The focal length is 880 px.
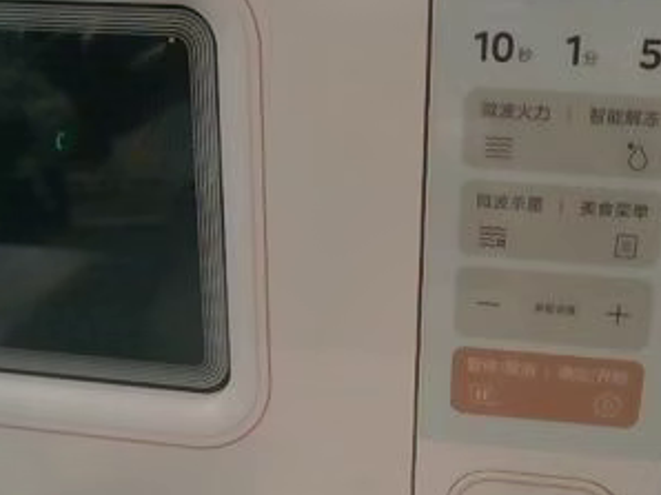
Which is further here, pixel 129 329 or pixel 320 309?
pixel 129 329

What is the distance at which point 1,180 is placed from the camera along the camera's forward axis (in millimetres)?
296

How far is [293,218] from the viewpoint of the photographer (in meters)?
0.27

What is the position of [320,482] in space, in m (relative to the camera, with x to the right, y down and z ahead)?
(-0.003, 0.080, 0.295)

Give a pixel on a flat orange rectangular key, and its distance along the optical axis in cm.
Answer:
[548,389], 26.5 cm

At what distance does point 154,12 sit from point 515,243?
12.5cm

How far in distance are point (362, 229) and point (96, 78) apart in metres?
0.09

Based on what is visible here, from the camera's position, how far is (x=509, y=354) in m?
0.27

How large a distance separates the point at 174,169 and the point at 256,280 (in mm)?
43

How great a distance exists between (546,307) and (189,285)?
0.379ft

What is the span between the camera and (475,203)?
25.4cm

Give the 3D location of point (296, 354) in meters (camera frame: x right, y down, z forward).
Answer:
(-0.011, 0.034, 0.283)

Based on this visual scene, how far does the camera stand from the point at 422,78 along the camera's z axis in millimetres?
247

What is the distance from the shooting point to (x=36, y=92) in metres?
0.28

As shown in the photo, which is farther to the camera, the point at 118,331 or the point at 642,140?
the point at 118,331

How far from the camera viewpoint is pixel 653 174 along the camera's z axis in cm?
23.9

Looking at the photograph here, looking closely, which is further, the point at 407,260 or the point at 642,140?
the point at 407,260

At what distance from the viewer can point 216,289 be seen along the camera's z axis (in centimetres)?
28.7
